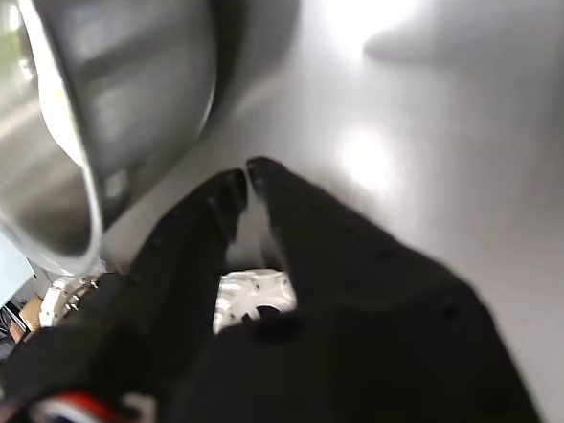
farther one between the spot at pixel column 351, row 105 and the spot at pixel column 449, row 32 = the spot at pixel column 351, row 105
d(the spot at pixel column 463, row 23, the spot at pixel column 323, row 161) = 10 cm
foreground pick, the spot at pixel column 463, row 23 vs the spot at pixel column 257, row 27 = the spot at pixel column 463, row 23
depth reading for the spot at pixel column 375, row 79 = 17 cm
